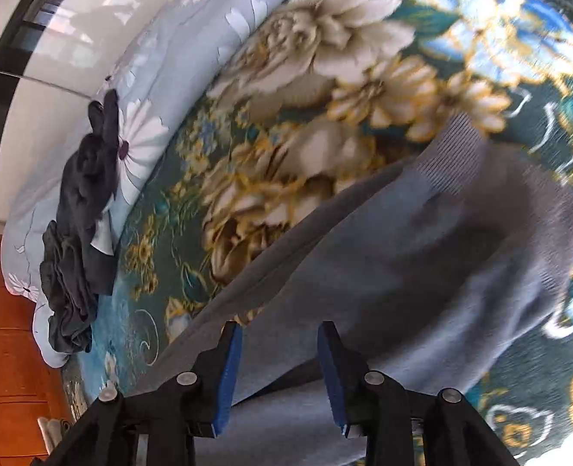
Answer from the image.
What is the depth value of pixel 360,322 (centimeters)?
14.6 cm
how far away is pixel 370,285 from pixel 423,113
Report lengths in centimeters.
13.5 cm
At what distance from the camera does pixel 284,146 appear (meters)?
0.236 m
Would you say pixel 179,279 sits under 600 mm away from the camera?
Yes
